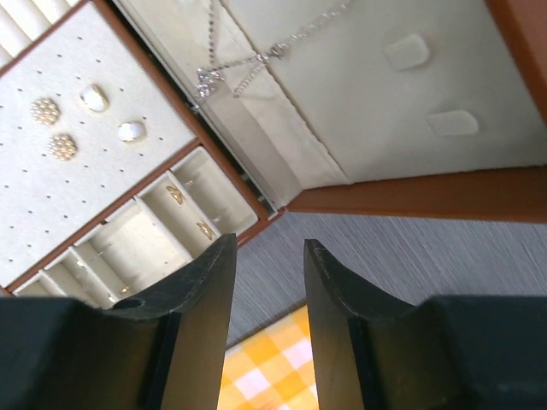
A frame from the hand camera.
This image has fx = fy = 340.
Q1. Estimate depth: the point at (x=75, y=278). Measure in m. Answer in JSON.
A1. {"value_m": 0.208}

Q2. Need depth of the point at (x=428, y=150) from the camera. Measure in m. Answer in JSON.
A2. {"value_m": 0.120}

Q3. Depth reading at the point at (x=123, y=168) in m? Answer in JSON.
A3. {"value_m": 0.198}

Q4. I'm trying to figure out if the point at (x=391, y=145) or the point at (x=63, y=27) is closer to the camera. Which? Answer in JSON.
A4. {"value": "point at (x=391, y=145)"}

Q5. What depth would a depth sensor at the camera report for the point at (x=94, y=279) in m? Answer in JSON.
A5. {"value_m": 0.208}

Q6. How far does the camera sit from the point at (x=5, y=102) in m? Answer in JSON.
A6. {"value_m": 0.183}

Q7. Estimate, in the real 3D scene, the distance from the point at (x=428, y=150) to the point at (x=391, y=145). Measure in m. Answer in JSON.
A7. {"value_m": 0.017}

